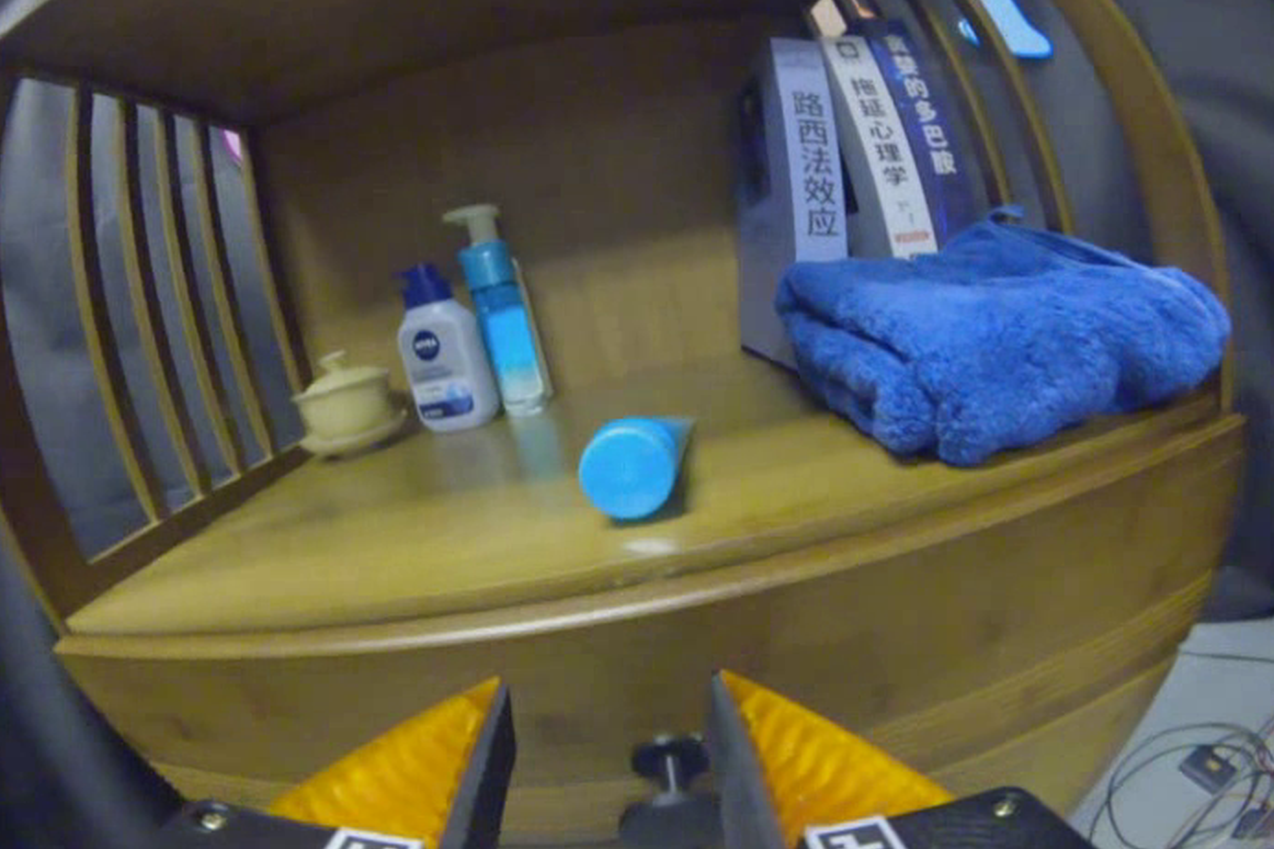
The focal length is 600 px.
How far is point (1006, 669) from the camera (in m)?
0.175
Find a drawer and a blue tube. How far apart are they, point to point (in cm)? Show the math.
Drawer: pixel (705, 655), depth: about 16.3 cm
Blue tube: pixel (635, 465), depth: about 19.2 cm
Offset in the image plane: about 6.5 cm
Depth offset = 19.2 - 16.3 = 2.9 cm
Distance = sqrt(offset in the image plane^2 + depth offset^2) = sqrt(6.5^2 + 2.9^2) = 7.1 cm
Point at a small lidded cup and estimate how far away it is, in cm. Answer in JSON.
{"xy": [348, 403], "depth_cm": 41.4}
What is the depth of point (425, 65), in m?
0.406
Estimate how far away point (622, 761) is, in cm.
17.8
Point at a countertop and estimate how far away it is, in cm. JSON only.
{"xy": [337, 554], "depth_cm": 21.9}
